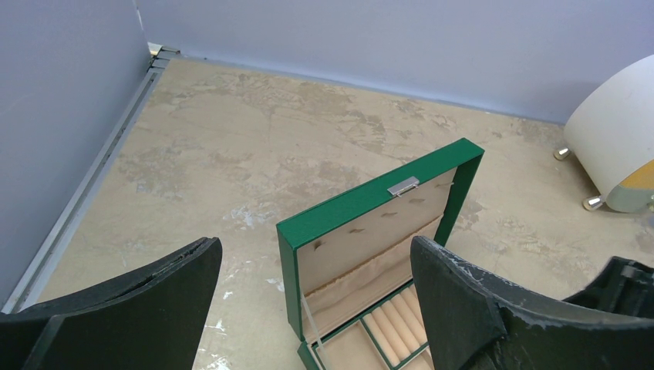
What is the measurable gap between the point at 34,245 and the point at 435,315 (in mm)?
546

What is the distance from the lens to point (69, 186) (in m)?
0.49

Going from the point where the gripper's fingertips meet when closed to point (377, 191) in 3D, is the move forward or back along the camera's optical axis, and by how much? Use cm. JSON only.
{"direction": "forward", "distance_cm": 13.7}

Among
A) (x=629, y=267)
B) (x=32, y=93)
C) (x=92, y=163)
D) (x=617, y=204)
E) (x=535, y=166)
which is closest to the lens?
(x=629, y=267)

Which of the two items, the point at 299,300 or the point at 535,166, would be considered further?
the point at 535,166

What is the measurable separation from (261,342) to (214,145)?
0.33 m

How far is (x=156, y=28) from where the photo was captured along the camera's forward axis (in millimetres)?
670

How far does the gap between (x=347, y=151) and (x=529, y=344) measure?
0.55 meters

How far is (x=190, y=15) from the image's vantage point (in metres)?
0.64

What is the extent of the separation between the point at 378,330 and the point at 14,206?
0.47 meters

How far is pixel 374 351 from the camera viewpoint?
377mm

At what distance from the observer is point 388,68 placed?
70.9 cm

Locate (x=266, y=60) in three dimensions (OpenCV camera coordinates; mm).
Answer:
(-141, -275, 711)

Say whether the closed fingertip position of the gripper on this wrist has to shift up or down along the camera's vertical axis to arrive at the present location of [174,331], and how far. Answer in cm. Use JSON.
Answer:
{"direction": "down", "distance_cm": 2.0}

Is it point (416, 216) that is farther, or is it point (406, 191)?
point (416, 216)

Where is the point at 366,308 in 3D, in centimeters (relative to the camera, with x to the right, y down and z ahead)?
(4.1, 14.3, 39.2)

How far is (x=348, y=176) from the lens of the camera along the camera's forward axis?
57.6 centimetres

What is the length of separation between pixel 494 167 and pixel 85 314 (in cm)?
69.5

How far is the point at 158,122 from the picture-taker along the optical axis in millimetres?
573

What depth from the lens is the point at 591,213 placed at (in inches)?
24.57

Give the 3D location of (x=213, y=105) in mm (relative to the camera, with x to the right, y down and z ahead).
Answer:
(-222, -155, 618)

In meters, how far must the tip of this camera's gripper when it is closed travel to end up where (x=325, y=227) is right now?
0.11

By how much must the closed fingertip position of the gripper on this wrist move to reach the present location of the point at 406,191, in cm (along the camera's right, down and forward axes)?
(7.2, -2.2, 14.1)

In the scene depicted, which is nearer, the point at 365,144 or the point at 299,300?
the point at 299,300

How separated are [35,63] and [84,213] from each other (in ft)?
0.66

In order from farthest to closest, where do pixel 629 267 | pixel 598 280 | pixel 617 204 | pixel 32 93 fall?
pixel 617 204 → pixel 32 93 → pixel 598 280 → pixel 629 267

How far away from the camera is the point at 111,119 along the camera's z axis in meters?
0.58
